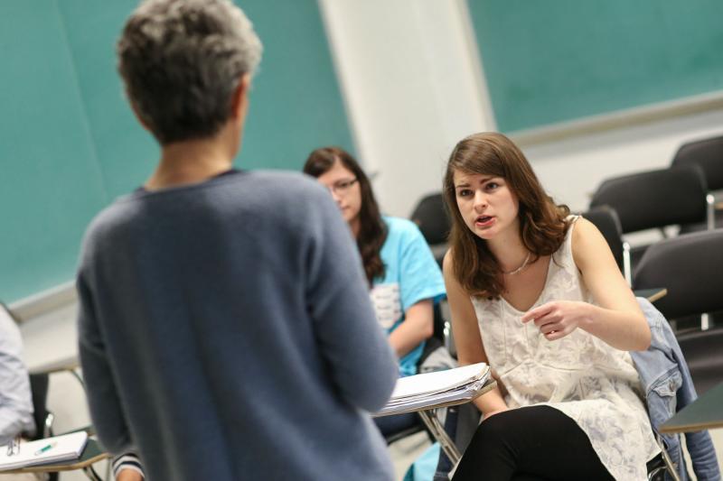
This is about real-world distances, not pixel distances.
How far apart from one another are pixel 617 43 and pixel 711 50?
724 mm

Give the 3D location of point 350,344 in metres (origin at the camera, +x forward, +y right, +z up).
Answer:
(2.51, -0.02, -0.14)

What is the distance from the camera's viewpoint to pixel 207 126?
2.49 m

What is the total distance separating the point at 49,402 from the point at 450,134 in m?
5.59

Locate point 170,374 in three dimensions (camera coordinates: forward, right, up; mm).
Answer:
(2523, -261, -184)

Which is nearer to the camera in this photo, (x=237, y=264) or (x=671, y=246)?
(x=237, y=264)

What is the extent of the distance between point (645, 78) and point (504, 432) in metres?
7.56

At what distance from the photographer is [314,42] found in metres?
12.8

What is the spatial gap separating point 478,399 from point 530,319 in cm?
120

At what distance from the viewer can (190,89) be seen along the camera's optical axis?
2.40 meters

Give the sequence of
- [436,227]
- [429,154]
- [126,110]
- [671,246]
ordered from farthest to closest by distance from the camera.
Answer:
[429,154] > [436,227] > [126,110] > [671,246]

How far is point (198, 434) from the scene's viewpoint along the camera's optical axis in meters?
2.54

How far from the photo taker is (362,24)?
13148 mm

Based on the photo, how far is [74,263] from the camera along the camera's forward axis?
8.47 metres

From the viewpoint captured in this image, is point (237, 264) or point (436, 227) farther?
point (436, 227)

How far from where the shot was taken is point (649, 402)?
4.64m

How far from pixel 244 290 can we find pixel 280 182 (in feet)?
0.50

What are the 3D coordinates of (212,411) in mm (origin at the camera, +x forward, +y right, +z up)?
(2547, -205, -236)

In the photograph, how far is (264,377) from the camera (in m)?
2.52

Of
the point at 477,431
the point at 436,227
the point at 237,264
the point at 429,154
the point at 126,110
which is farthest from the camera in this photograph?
the point at 429,154

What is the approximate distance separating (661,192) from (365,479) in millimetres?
6511

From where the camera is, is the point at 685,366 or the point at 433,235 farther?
the point at 433,235

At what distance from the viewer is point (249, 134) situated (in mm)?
10930
